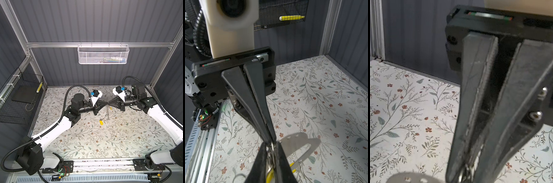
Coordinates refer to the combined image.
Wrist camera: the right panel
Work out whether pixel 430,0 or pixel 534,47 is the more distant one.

Pixel 430,0.

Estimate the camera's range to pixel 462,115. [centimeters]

10.9 centimetres.

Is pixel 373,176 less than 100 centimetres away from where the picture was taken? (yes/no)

Yes.

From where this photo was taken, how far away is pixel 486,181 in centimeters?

10.2 centimetres.

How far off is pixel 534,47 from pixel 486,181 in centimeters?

6.7 centimetres.

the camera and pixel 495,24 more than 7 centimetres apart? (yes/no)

Yes.

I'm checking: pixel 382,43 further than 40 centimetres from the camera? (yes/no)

Yes.

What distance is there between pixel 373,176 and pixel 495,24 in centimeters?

41.4 centimetres.

